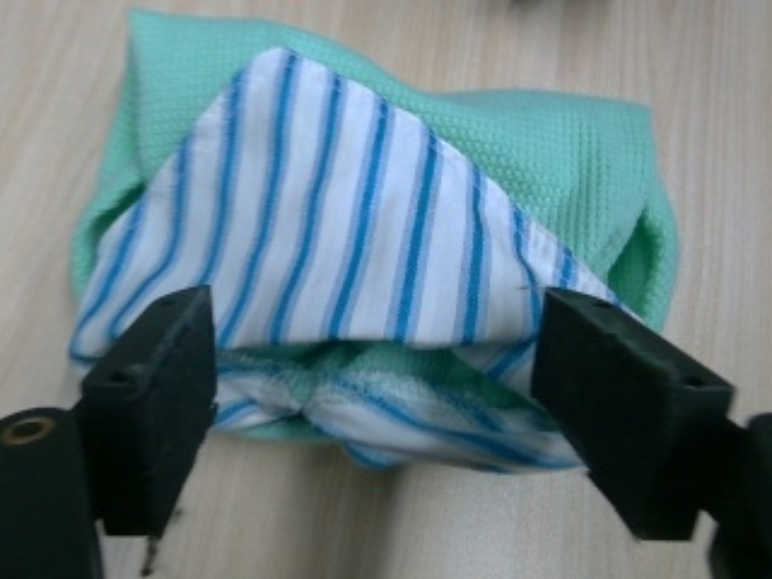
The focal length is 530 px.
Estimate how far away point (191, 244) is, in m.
0.124
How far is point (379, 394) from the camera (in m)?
0.127
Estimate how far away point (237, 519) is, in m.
0.144
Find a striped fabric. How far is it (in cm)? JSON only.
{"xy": [367, 252], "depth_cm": 10.9}
